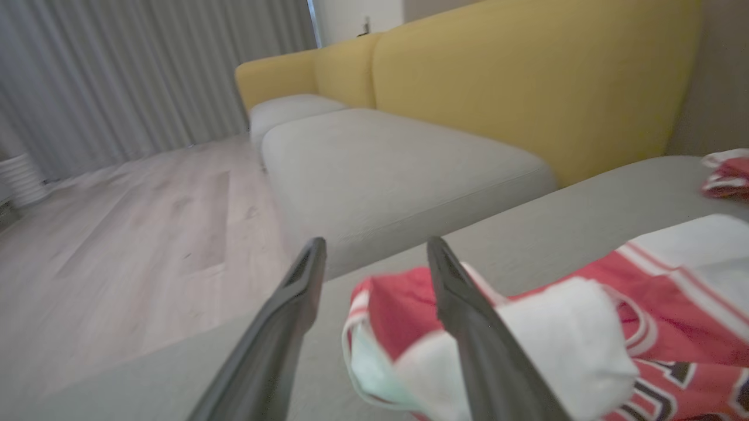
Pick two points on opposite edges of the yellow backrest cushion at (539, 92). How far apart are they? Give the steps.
Real size: about 109.3 cm
Edge pixels: (375, 92), (683, 92)
Size in the image = 683 - 375 = 308 px
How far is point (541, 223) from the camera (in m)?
0.357
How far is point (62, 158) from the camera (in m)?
2.553
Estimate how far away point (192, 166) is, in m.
2.241
